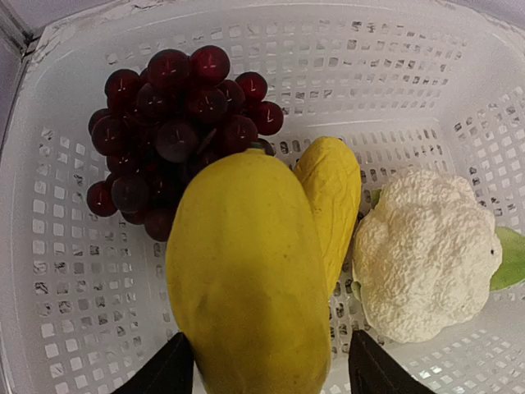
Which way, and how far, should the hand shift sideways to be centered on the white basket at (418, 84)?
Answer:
Right 12.1 cm.
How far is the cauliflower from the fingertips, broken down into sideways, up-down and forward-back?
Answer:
Right 8.5 cm, up 0.9 cm, forward 4.6 cm.
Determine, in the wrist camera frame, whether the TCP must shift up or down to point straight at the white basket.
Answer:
Up.
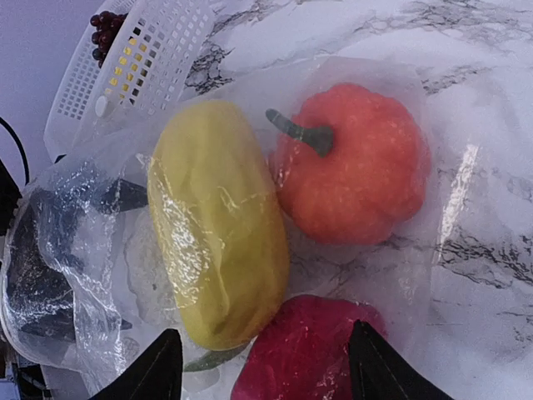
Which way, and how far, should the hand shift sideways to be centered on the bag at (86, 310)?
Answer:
Left 10.5 cm.
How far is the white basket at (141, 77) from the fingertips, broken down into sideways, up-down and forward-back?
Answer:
Left 11.2 cm, up 8.5 cm, forward 20.7 cm.
